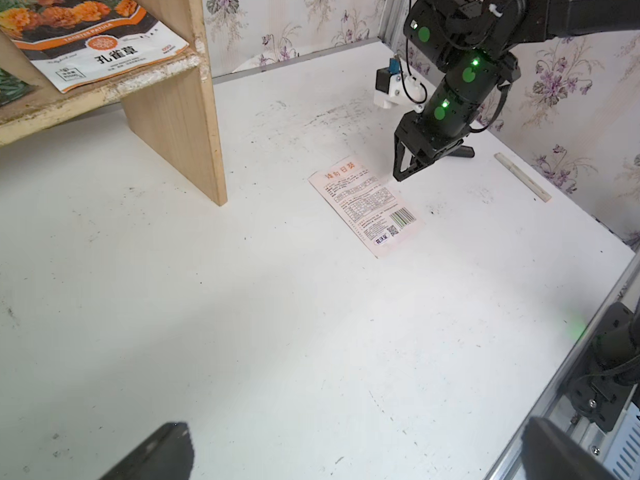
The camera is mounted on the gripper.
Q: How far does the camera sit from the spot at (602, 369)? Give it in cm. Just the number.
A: 41.9
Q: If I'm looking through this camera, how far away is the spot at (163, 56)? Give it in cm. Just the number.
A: 32.5
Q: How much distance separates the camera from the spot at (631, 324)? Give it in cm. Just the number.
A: 39.0
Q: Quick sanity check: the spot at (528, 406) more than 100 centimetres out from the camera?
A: no
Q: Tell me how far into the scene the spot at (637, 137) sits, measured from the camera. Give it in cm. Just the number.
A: 57.5
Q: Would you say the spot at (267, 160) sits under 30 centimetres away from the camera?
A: no
